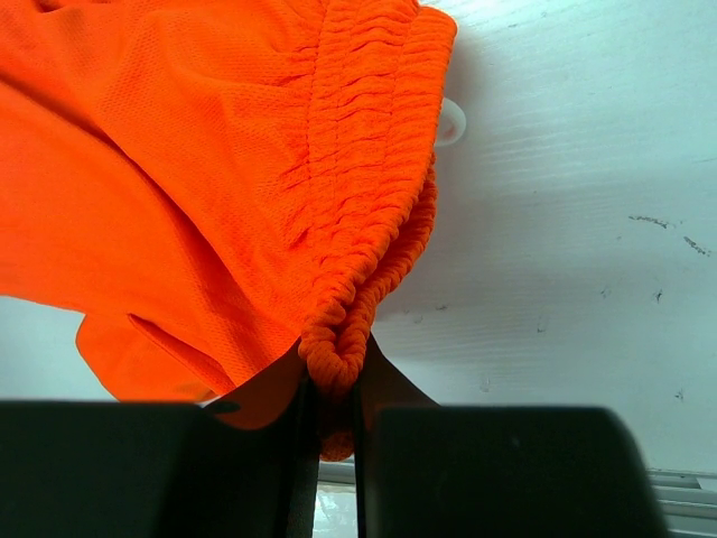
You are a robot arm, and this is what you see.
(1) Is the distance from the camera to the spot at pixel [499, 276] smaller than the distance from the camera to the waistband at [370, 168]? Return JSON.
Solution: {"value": false}
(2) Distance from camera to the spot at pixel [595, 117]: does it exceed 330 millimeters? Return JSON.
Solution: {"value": false}
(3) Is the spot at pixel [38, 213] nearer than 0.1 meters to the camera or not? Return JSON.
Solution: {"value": false}
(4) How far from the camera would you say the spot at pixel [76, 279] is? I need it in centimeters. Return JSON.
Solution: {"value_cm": 22.4}
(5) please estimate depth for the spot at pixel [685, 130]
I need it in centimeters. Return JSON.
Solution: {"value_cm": 16.8}
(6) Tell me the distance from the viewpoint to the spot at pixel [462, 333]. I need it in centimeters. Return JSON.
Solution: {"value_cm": 23.2}
